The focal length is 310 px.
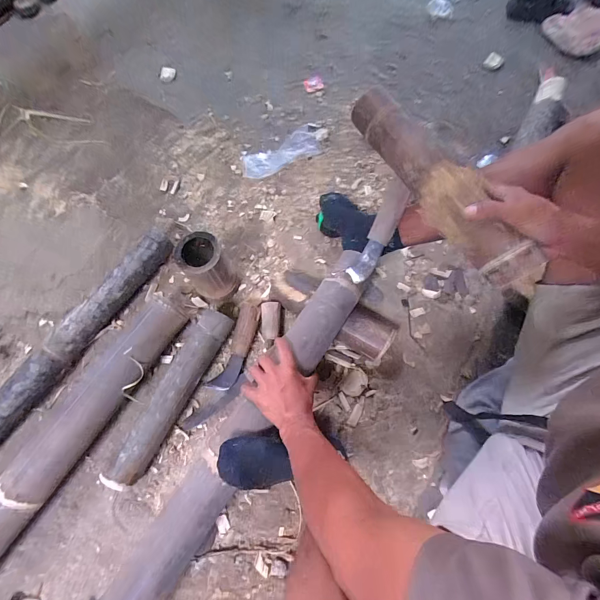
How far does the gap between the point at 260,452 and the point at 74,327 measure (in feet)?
1.511

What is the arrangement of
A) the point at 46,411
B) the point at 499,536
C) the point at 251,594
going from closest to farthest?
the point at 499,536 → the point at 251,594 → the point at 46,411

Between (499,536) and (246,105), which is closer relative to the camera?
(499,536)

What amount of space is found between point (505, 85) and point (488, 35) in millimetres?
193

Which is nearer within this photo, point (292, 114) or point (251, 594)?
point (251, 594)

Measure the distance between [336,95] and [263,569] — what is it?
117.9 cm

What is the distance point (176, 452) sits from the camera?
2.024 feet

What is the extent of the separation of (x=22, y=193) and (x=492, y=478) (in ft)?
4.023

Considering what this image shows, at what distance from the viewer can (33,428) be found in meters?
0.647

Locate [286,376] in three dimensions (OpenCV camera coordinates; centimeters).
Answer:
(-2.3, 13.4, 54.0)

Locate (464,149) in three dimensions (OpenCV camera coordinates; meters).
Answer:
(0.435, -0.399, 0.821)

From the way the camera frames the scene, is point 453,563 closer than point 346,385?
Yes

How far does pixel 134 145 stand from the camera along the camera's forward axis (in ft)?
2.877

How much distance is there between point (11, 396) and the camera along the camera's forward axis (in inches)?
23.64

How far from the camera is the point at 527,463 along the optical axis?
0.369 m

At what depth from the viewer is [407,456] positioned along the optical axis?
1.974 feet

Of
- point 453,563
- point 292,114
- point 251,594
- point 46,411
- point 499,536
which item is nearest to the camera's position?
point 453,563

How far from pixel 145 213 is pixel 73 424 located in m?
0.516

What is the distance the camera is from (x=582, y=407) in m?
0.245

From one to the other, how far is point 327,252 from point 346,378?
302mm

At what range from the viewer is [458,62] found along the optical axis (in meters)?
0.907

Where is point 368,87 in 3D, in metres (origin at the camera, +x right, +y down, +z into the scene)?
(0.213, -0.660, 0.962)

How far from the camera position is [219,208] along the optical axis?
0.824 meters
